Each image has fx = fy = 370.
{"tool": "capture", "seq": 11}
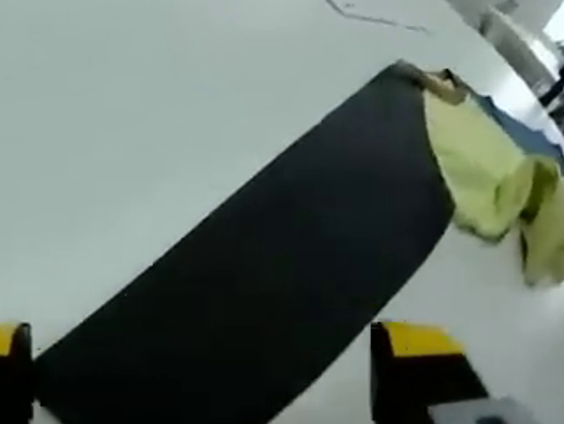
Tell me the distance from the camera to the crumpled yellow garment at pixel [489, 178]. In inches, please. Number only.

14.6

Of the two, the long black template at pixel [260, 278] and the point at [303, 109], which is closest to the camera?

long black template at pixel [260, 278]

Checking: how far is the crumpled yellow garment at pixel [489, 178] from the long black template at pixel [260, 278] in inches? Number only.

12.3

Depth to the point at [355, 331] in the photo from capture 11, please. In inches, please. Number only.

8.0

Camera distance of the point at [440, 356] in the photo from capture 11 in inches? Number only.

3.8

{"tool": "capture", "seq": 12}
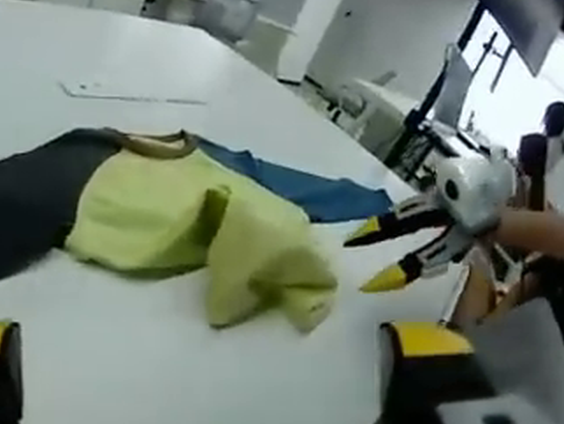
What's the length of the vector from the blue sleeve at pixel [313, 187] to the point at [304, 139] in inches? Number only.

8.4

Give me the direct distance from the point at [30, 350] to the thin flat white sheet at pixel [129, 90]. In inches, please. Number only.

19.6

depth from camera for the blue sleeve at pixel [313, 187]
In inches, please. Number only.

24.6

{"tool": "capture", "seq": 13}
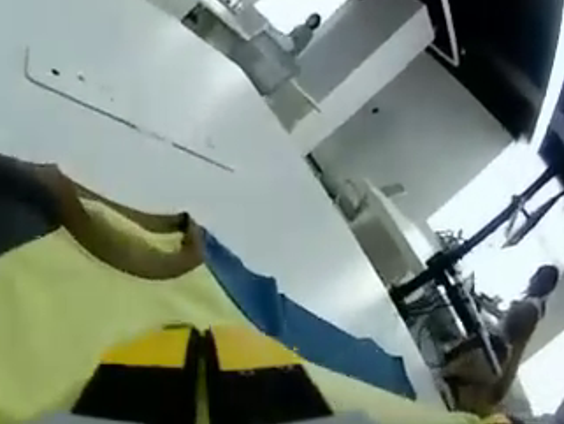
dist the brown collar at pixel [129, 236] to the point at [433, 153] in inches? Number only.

201.8

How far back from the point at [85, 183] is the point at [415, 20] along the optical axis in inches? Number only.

146.4

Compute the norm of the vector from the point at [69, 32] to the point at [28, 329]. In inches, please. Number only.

14.7

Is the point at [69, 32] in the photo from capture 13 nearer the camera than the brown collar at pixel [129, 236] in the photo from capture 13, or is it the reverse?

brown collar at pixel [129, 236] in the photo from capture 13

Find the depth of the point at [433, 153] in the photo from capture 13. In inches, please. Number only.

188.5

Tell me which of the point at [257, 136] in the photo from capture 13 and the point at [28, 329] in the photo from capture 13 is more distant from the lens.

point at [257, 136] in the photo from capture 13

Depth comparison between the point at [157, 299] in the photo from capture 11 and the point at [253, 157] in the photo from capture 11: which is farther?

point at [253, 157] in the photo from capture 11

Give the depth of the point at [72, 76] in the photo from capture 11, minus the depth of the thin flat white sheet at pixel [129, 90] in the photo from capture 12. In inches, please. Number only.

-14.6

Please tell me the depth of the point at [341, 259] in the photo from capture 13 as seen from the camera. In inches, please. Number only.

25.7

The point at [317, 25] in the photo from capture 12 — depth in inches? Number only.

173.4

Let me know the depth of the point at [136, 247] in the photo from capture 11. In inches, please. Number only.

6.8

